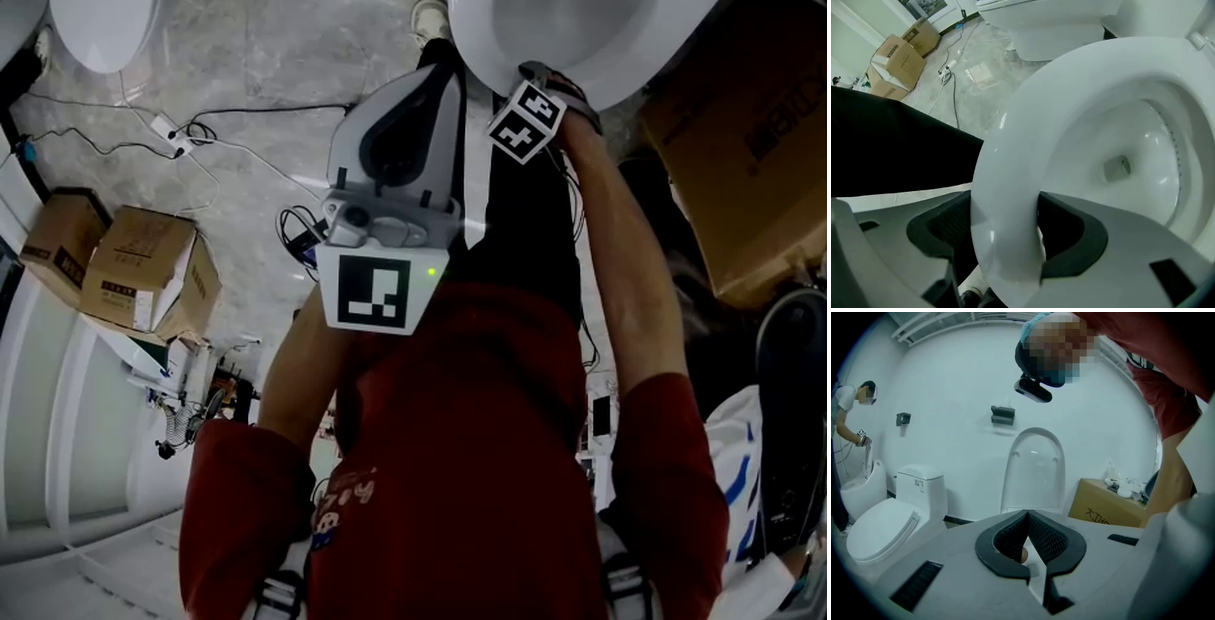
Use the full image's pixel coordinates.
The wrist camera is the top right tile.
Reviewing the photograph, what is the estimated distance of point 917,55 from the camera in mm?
695

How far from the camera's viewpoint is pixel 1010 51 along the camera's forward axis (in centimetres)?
63.6

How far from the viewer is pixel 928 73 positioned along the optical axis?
78.6cm

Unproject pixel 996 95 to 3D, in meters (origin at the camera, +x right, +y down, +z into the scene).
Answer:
(-0.147, -0.335, 0.590)

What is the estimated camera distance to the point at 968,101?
61.4 centimetres

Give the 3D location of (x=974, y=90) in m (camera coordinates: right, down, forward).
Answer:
(-0.306, -0.403, 0.623)

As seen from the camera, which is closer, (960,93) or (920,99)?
(960,93)

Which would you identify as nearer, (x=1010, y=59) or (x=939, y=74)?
(x=1010, y=59)

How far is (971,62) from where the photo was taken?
26.81 inches

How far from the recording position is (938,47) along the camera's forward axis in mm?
885

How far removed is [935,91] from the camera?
695 millimetres

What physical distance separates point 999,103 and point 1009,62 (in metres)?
0.331

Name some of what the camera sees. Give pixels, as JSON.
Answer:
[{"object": "bowl", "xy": [1126, 159]}, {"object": "white toilet seat", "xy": [1013, 174]}]

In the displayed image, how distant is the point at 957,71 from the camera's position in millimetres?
691

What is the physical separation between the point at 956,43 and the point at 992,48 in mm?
624

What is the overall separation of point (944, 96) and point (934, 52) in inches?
41.73

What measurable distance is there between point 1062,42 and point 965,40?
3.488 ft

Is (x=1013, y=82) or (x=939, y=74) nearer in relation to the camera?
(x=1013, y=82)
